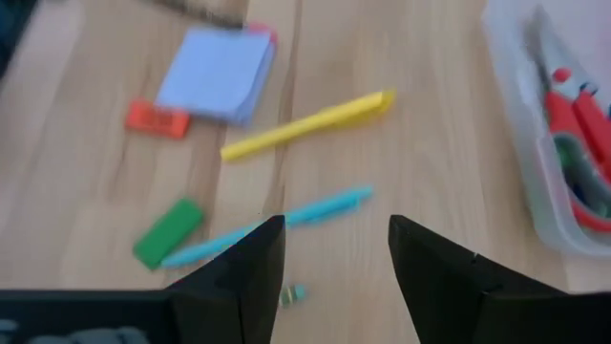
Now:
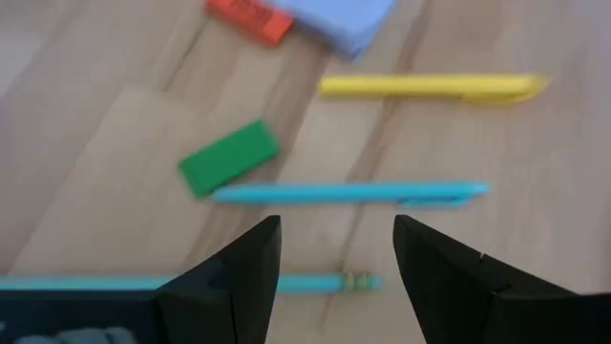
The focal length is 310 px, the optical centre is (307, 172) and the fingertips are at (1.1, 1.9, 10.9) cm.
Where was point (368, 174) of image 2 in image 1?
[276, 211]
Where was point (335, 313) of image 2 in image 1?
[280, 324]
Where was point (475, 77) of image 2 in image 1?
[339, 107]
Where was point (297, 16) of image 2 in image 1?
[191, 113]
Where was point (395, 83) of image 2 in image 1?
[279, 133]
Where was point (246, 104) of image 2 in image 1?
[172, 189]
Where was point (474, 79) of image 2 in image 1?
[338, 109]
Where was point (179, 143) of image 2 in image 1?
[128, 235]
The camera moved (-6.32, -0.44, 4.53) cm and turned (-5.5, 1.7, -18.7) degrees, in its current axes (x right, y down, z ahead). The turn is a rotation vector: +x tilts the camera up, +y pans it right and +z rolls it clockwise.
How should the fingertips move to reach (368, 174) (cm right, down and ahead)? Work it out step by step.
Match in image 1: (276, 211)
Lens distortion: small
Corrected for the turn = (276, 211) rotated by (5.5, -1.7, 18.7) degrees = (261, 168)
Parallax in x = 261 - 368 = -107 px
Pixels from centre = 261 - 307 = -46 px
Depth = (focal length · move right - pixels from centre · move ahead) / parallax = (310 · (-6.32) - (-46) · 4.53) / (-107) = (-1959.2 - (-208.38)) / (-107) = -1750.82 / (-107) = 16.4 cm
Right of the camera = (x - centre x) · depth / focal length = (368 - 307) · 16.4 / 310 = 3.2 cm
Down from the camera = (y - centre y) · depth / focal length = (174 - 172) · 16.4 / 310 = 0.1 cm
Offset = (right, down, depth) - fingertips = (3.2, 0.1, 16.4) - (1.1, 1.9, 10.9) = (2.1, -1.8, 5.5) cm
If I closed now, would that point be between the fingertips? no
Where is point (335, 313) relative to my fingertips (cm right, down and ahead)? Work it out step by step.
Match in image 1: (280, 324)
Lens distortion: small
Corrected for the turn = (280, 324) rotated by (5.5, -1.7, 18.7) degrees = (231, 273)
Parallax in x = 231 - 335 = -104 px
Pixels from centre = 231 - 307 = -76 px
Depth = (focal length · move right - pixels from centre · move ahead) / parallax = (310 · (-6.32) - (-76) · 4.53) / (-104) = (-1959.2 - (-344.28)) / (-104) = -1614.92 / (-104) = 15.5 cm
Right of the camera = (x - centre x) · depth / focal length = (335 - 307) · 15.5 / 310 = 1.4 cm
Down from the camera = (y - centre y) · depth / focal length = (313 - 172) · 15.5 / 310 = 7.0 cm
Offset = (right, down, depth) - fingertips = (1.4, 7.0, 15.5) - (1.1, 1.9, 10.9) = (0.3, 5.1, 4.6) cm
If I closed now, would that point be between the fingertips? no
